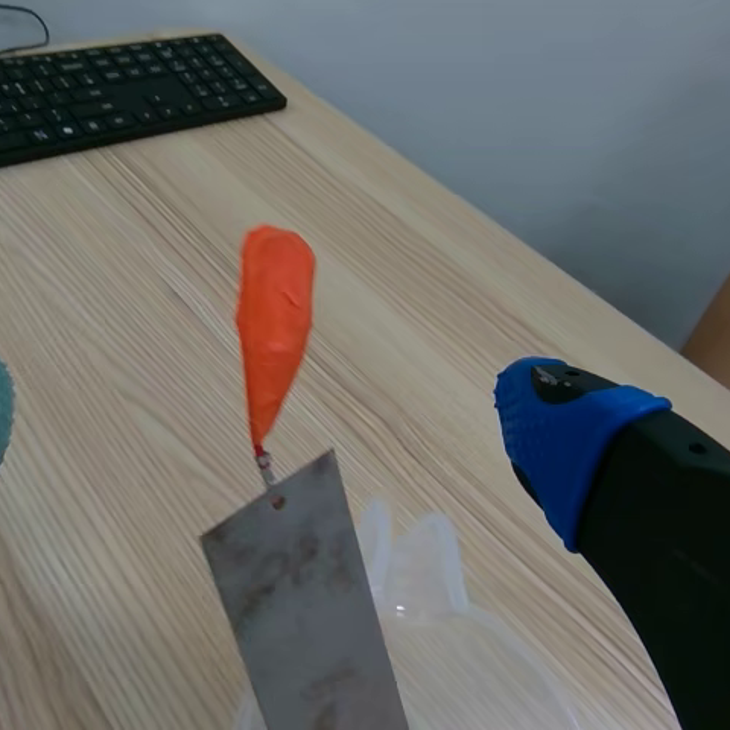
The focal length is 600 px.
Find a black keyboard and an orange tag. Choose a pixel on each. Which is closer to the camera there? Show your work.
Black keyboard: at (26, 98), depth ≈ 43.3 cm
Orange tag: at (272, 329), depth ≈ 13.7 cm
Comparison: 13.7 < 43.3
Answer: orange tag
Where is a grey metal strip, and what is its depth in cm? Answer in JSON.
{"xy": [304, 610], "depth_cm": 15.4}
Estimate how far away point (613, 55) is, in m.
0.613
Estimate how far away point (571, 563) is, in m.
0.284
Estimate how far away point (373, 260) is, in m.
0.408
